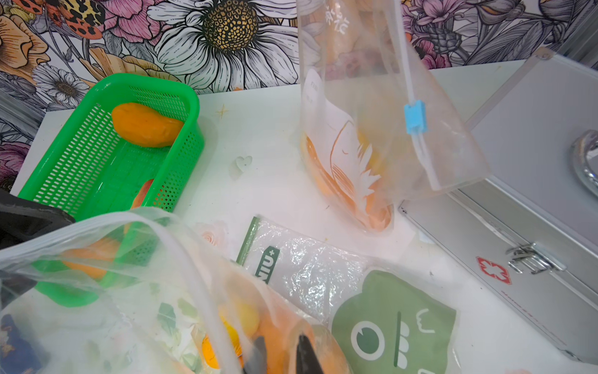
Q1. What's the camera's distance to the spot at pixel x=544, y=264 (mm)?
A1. 243 mm.

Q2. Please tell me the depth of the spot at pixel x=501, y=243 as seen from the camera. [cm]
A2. 26.8 cm.

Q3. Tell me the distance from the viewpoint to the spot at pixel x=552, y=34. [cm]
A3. 46.3 cm.

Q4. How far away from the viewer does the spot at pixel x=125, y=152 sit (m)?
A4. 0.510 m.

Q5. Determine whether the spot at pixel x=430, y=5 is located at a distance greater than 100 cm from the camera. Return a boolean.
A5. False

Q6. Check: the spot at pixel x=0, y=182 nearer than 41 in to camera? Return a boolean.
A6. True

